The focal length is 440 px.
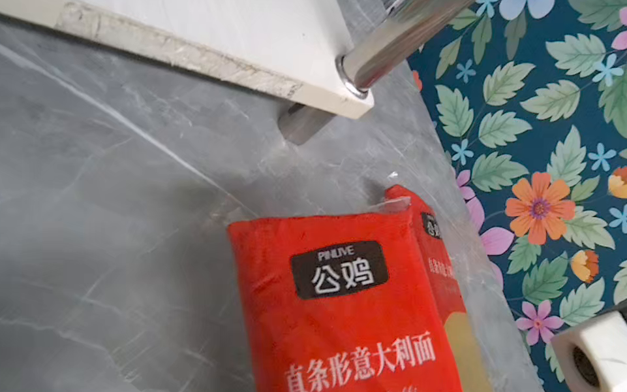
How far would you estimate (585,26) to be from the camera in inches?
20.09

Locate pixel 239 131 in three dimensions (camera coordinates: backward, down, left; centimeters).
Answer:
(-31.4, -3.7, 4.6)

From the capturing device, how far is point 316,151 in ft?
1.19

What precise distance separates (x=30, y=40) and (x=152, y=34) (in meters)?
0.08

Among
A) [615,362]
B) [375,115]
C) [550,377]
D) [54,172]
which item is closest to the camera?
[615,362]

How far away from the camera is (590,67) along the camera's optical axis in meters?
0.51

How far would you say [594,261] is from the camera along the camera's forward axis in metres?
0.49

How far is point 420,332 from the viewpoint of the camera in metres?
0.18

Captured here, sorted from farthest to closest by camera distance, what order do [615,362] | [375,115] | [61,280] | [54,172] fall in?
[375,115] → [54,172] → [61,280] → [615,362]

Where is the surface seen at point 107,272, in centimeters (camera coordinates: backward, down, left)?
(-21.2, 3.4, 8.9)

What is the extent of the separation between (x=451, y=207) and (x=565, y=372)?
0.34 m

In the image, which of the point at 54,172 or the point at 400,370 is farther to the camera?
the point at 54,172

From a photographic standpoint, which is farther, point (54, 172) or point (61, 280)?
point (54, 172)

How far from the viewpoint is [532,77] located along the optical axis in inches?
21.77

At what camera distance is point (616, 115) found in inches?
19.03

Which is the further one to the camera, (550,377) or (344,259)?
(550,377)

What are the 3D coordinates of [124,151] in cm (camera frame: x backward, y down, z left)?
(-24.9, -1.8, 9.2)

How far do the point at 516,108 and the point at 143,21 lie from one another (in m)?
0.50

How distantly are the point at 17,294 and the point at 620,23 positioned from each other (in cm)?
60.0

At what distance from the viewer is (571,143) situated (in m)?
0.52

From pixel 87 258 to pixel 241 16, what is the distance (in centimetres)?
13.6

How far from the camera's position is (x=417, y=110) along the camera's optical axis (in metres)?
0.55

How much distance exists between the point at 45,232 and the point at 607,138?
1.807 ft
